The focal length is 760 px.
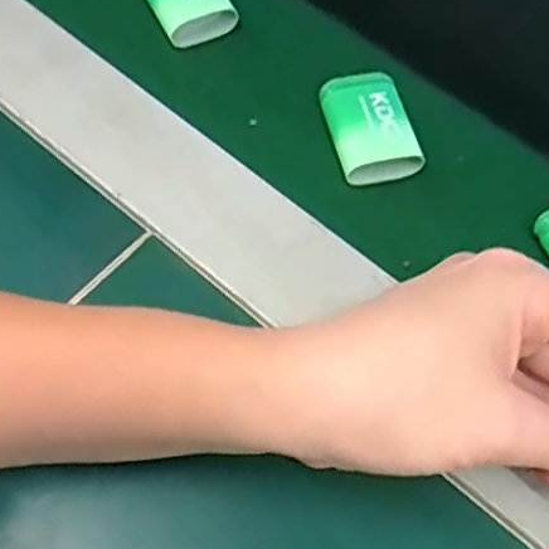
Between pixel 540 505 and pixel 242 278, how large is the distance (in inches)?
5.93

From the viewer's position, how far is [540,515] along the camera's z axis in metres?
0.273

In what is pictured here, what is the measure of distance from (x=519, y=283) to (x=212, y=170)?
15.0cm

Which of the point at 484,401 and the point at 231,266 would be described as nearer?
the point at 484,401

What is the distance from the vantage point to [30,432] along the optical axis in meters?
0.219

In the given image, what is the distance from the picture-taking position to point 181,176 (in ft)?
1.078

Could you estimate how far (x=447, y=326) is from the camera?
0.214 metres

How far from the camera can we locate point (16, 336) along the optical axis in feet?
0.729

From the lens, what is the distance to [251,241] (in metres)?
0.334

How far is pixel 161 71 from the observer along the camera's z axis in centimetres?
66.7

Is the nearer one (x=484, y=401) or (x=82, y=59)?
(x=484, y=401)

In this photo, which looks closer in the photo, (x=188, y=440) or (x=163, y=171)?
(x=188, y=440)

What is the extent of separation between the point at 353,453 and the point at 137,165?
0.584ft

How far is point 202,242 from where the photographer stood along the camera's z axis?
337 millimetres

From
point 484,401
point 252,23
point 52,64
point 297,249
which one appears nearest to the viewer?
point 484,401

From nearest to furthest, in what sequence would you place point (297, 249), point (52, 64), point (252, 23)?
point (297, 249), point (52, 64), point (252, 23)

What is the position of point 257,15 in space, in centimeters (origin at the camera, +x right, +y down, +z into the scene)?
(-1.6, -22.4, 68.0)

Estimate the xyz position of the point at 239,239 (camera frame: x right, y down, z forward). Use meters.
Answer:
(-0.015, -0.015, 0.335)

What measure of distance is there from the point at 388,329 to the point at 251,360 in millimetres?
40

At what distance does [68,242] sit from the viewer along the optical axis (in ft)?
1.095

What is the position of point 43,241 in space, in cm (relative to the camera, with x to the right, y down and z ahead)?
(-10.2, -1.5, 33.4)

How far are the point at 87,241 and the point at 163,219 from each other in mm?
35

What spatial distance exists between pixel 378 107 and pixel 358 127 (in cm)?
1.3
